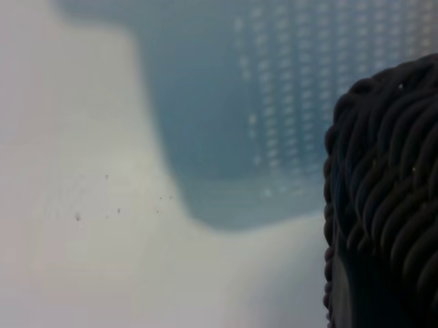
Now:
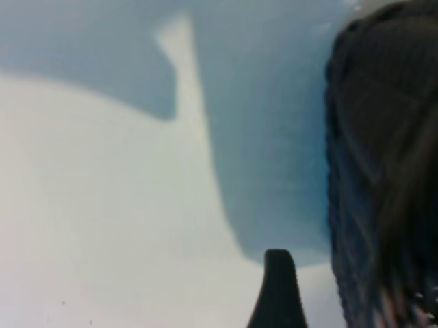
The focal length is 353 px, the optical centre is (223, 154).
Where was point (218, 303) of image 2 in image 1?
[216, 247]
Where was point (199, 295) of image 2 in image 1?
[204, 233]
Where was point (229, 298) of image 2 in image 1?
[226, 246]
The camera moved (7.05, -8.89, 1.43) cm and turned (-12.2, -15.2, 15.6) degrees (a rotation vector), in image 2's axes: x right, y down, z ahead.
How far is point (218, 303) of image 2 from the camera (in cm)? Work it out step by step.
In image 1: (216, 247)
Lens distortion: small
Corrected for the turn = (216, 247) rotated by (12.2, 15.2, -15.6) degrees = (325, 158)
Disparity in y = 158 - 303 = -145 px
Pixels from centre = 158 - 154 = 4 px
Depth = (focal length * move down - pixels from centre * move ahead) / disparity = (353 * (-8.89) - 4 * 1.43) / (-145) = (-3138.17 - 5.72) / (-145) = -3143.89 / (-145) = 21.7 cm
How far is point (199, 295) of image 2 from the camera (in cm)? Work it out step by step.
In image 1: (204, 233)
Lens distortion: small
Corrected for the turn = (204, 233) rotated by (12.2, 15.2, -15.6) degrees = (309, 147)
Disparity in y = 147 - 295 = -148 px
Pixels from centre = 147 - 154 = -7 px
Depth = (focal length * move down - pixels from centre * move ahead) / disparity = (353 * (-8.89) - (-7) * 1.43) / (-148) = (-3138.17 - (-10.01)) / (-148) = -3128.16 / (-148) = 21.1 cm
